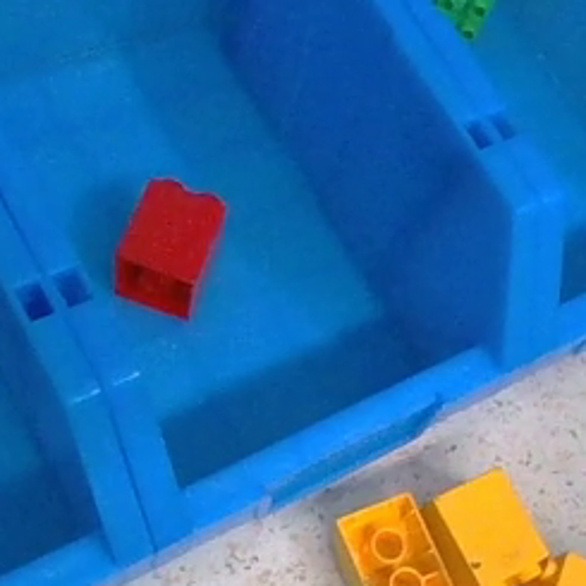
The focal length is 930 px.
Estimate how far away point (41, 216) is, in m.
0.26
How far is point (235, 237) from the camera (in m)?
0.40
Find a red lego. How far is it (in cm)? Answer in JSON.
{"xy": [168, 245], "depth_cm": 35.0}
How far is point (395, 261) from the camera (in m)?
0.37
